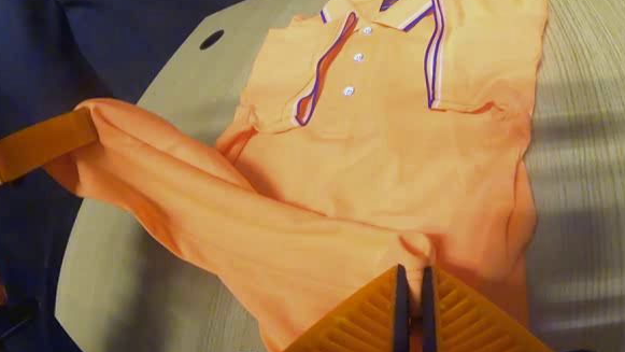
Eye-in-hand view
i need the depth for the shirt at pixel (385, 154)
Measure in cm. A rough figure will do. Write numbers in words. Twenty-one centimetres.
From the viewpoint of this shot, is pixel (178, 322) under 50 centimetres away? Yes.
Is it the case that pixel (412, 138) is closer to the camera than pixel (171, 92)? Yes.
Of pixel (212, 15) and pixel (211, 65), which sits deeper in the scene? Pixel (212, 15).
